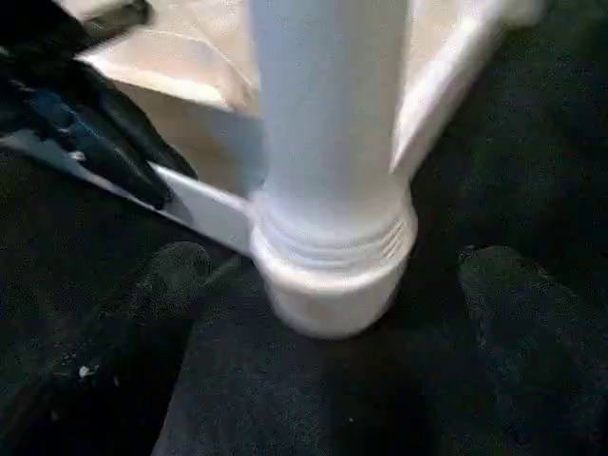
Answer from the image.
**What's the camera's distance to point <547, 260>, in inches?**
About 8.0 in

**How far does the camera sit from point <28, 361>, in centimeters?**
About 20.0 cm

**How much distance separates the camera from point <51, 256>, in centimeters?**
About 24.6 cm

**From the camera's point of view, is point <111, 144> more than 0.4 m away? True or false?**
False

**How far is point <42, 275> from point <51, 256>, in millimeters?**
About 15 mm

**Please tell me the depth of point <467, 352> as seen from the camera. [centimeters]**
About 18.6 cm

